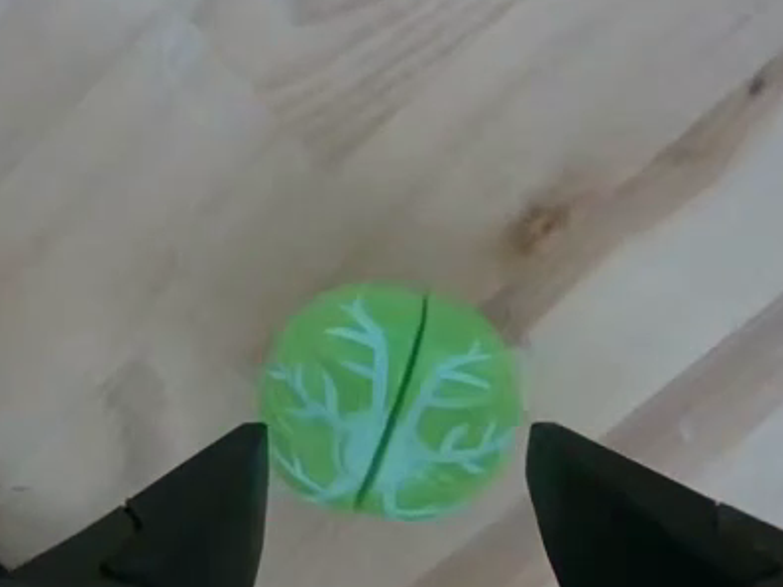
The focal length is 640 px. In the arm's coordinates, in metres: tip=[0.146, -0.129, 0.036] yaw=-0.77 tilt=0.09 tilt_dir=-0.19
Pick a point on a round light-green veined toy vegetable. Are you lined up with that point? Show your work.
Round light-green veined toy vegetable: pixel (391, 405)
Where the gripper would land: (393, 422)
Gap right in the image ≈ 0.001 m
Gap up in the image ≈ 0.004 m
Image right, in the arm's axes = (cos(yaw), sin(yaw)) = (cos(-0.77), sin(-0.77)) = (0.718, -0.696)
Image up, in the arm's axes = (-sin(yaw), cos(yaw)) = (0.696, 0.718)
Move = gap right · image right + gap up · image up = 0.001 · (0.718, -0.696) + 0.004 · (0.696, 0.718) = (0.004, 0.002) m
Goal = tip + move = (0.146, -0.129) + (0.004, 0.002) = (0.150, -0.127) m
Distance to move = √(0.004² + 0.002²) = 0.004 m
Lined up (within 0.02 m)? 0.004 < 0.02, so yes
